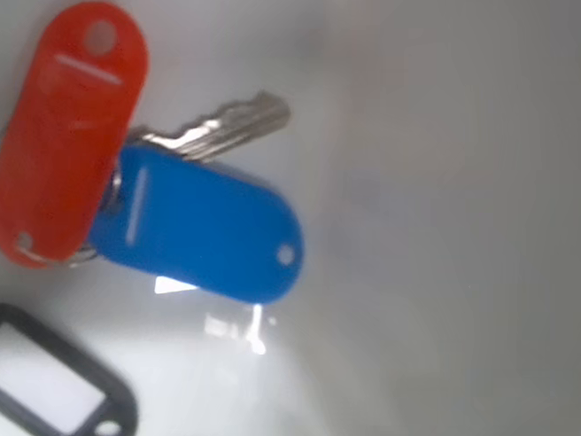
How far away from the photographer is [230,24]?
116mm

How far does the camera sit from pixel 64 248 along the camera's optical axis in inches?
4.18

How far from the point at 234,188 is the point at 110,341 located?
0.04 m

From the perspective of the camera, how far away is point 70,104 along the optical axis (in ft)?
0.33

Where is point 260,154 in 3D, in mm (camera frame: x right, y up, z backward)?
(-6, 12, -130)

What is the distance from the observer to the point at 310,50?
125 millimetres

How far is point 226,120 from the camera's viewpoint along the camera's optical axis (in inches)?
4.87

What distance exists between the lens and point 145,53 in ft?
0.34

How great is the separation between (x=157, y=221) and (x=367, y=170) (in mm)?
47

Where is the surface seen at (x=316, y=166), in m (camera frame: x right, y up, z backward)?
(0.004, 0.010, -0.135)

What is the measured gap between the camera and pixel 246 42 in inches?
4.69

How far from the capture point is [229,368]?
14.6 cm

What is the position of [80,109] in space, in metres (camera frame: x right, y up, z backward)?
(-0.035, 0.017, -0.100)

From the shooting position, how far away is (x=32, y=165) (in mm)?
100

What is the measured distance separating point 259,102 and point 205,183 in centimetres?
2.0
